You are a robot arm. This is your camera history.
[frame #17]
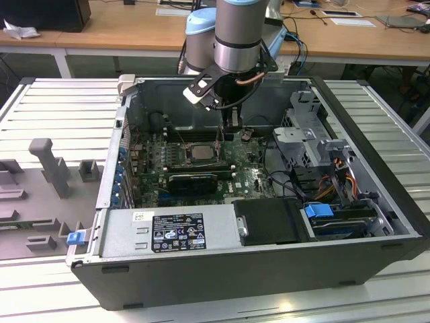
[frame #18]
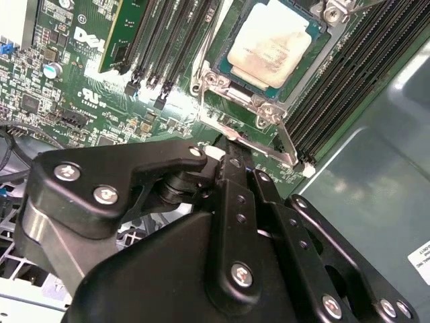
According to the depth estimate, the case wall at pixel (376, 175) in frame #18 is 17 cm from the camera.
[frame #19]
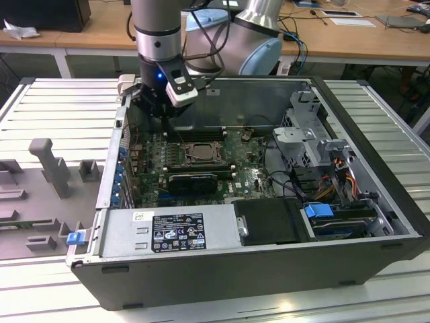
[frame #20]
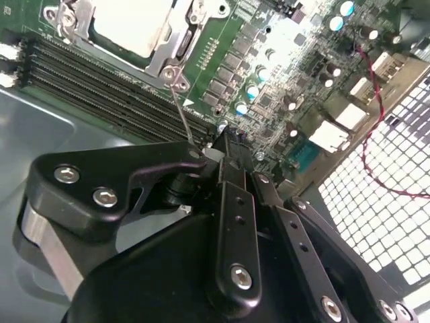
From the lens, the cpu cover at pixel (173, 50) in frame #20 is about 17 cm away.
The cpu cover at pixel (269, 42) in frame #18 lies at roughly 16 cm from the camera.
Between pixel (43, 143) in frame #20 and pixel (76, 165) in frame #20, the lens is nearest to pixel (76, 165) in frame #20.
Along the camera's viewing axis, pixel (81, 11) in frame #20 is 16 cm out.
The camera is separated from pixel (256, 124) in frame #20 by 21 cm.
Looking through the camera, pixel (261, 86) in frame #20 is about 19 cm away.
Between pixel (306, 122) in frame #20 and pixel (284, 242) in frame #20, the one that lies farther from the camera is pixel (306, 122) in frame #20.
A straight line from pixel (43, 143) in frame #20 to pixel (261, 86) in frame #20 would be 16 cm long.
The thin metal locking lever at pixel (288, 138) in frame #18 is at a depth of 19 cm.
